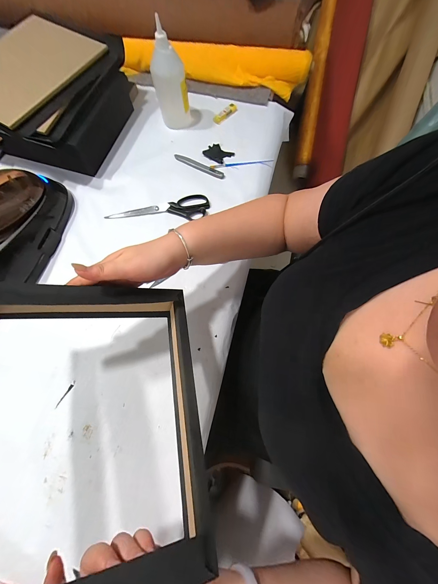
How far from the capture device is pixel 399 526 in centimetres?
15.2

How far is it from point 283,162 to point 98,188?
3.811 ft

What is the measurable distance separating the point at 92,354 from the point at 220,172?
0.508 meters

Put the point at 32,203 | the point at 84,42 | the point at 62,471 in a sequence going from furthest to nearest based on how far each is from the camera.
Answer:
1. the point at 84,42
2. the point at 32,203
3. the point at 62,471

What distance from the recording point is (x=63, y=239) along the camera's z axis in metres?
0.520

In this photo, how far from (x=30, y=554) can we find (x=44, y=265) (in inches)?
19.65

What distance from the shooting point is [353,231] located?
0.226 meters

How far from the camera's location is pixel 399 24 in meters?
1.038

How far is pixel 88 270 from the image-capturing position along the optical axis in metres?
0.265

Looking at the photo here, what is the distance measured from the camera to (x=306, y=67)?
0.649 meters

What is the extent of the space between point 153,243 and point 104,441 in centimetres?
35.8

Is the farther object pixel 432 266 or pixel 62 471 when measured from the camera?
pixel 62 471

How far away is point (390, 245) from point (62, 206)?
66.0 cm

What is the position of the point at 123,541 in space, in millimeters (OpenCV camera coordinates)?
(-100, 259, 232)

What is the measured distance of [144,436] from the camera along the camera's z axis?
0.396m

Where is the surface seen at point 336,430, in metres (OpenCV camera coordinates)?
(0.108, 0.127, 0.204)

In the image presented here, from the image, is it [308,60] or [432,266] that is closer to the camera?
[432,266]

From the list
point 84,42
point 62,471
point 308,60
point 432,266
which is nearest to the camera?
point 432,266

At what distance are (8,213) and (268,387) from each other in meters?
0.558

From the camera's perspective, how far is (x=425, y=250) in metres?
0.171

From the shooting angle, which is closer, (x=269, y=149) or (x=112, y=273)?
(x=112, y=273)

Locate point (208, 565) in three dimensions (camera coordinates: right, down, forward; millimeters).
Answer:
(-9, 241, 196)

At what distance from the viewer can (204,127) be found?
619 mm
